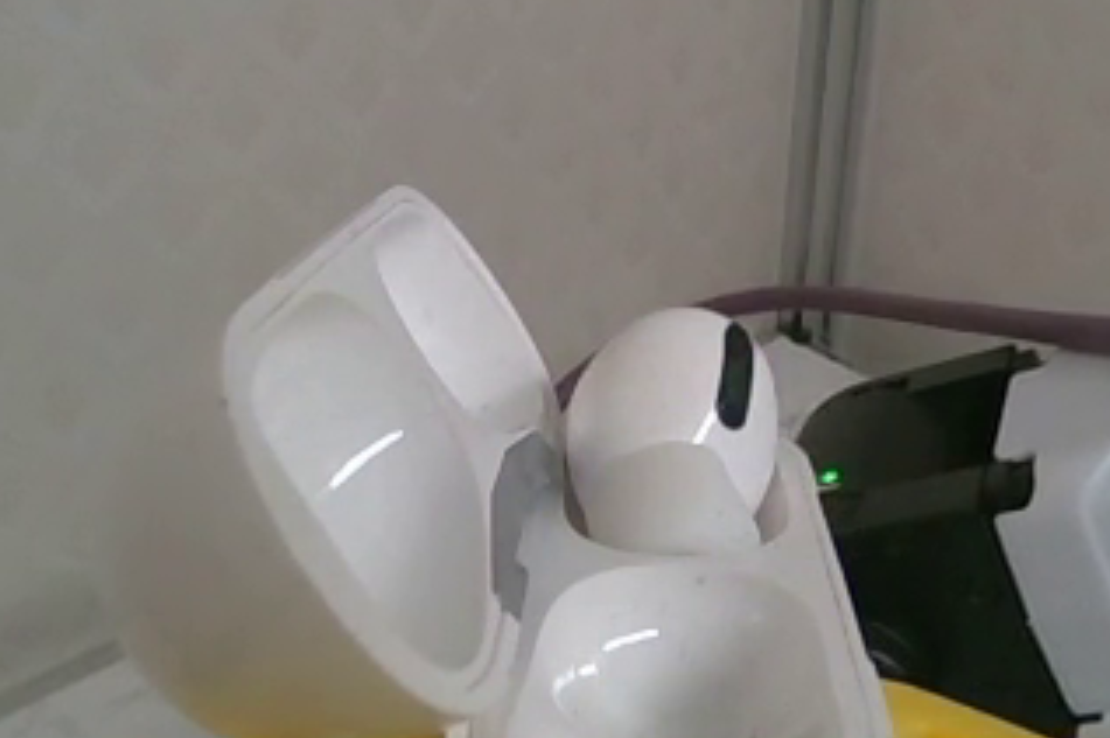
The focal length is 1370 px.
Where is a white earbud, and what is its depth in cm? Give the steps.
Position in the image: (674, 410)
Edge pixels: (565, 430), (775, 430)
Span in the image = 775 - 565 = 210 px
True span: about 1.5 cm
Depth = focal length * true span / span in the image = 1370 * 1.5 / 210 = 9.8 cm
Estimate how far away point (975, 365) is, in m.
0.299
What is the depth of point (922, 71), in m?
0.850
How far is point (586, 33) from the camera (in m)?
0.727
